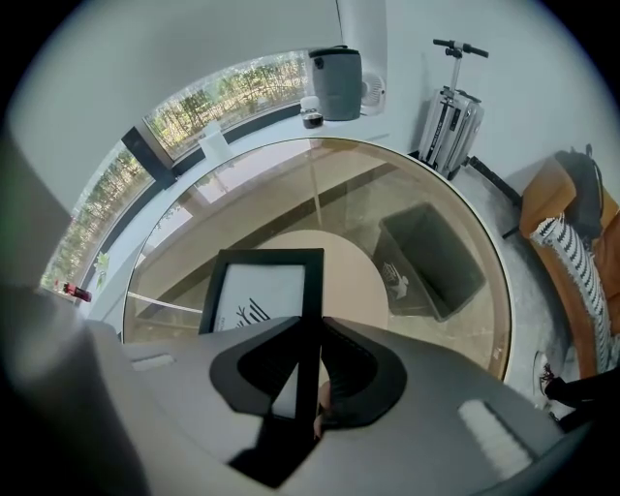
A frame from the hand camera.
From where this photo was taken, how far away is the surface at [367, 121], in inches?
18.2 in
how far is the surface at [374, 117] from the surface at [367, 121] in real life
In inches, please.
1.7 in
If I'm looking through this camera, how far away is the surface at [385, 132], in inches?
21.5 in
